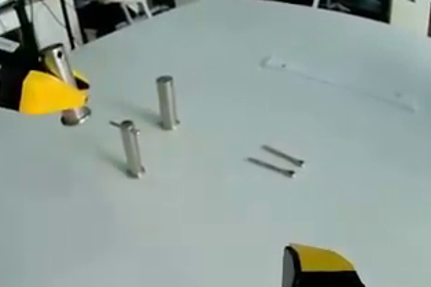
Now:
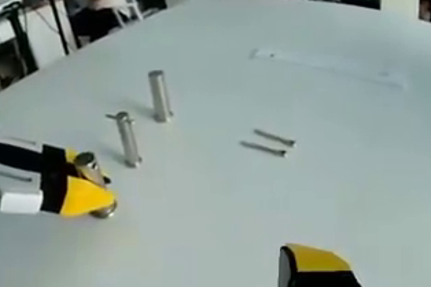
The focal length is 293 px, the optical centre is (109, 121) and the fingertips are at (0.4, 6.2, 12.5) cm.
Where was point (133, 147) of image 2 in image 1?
[137, 157]
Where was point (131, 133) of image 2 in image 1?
[135, 144]
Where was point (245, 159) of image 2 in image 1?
[252, 176]
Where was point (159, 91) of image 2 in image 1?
[167, 98]
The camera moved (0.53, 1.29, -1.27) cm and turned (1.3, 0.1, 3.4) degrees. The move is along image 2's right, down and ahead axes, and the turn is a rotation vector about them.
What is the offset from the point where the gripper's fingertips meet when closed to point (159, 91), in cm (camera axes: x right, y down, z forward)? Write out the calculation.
Match in image 1: (167, 98)
Lens distortion: small
Corrected for the turn = (167, 98) rotated by (-1.3, -0.1, -3.4) degrees = (165, 101)
Parallax in y = 101 − 91 = 10 px
Pixels from centre = 101 − 121 = -20 px
Depth = (focal length × move down − pixels from centre × move ahead) / parallax = (293 × 1.29 − (-20) × (-1.27)) / 10 = (377.97 − 25.4) / 10 = 352.57 / 10 = 35.3 cm
Right of the camera = (x − centre x) × depth / focal length = (159 − 109) × 35.3 / 293 = 6.0 cm
Down from the camera = (y − centre y) × depth / focal length = (91 − 121) × 35.3 / 293 = -3.6 cm
Offset = (right, down, depth) − fingertips = (6.0, -3.6, 35.3) − (0.4, 6.2, 12.5) = (5.6, -9.8, 22.8) cm
Between the fingers? no
